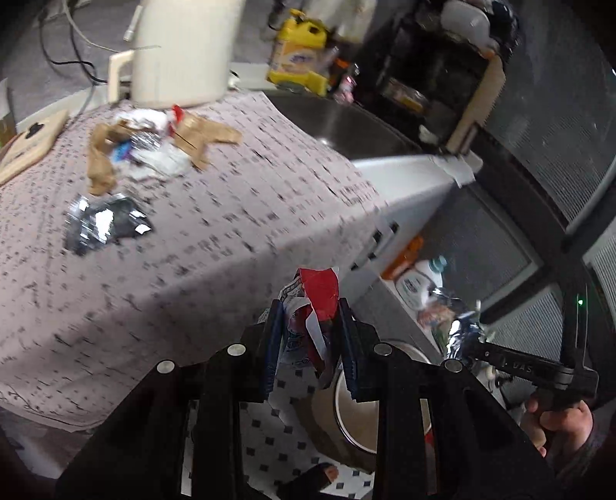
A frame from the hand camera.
The point at <486, 100> closer than the worktop at <231, 200>?
A: No
B: Yes
A
How far is it from the point at <414, 189> over to the worktop at <231, 200>?
A: 46.3 cm
B: 29.1 cm
C: 73.5 cm
D: 18.4 cm
B
How far does the camera sit from the point at <256, 109>?
A: 39.1 cm
B: 111.1 cm
C: 65.9 cm
A
Depth of the point at <366, 83> from the viewer?
A: 98.3 cm
B: 58.7 cm
B
Can you tell how far the point at <147, 175> is from the camera?
A: 61.9 cm
B: 36.8 cm
C: 21.9 cm
C
For this image, determine the depth of the point at <198, 124>.
A: 23.9 cm
B: 47.0 cm
C: 33.5 cm
D: 17.1 cm
A
If I drew a straight line from the point at <366, 83> to the point at <198, 124>, how long would it be?
A: 18.0 cm
B: 58.6 cm
C: 32.5 cm
B
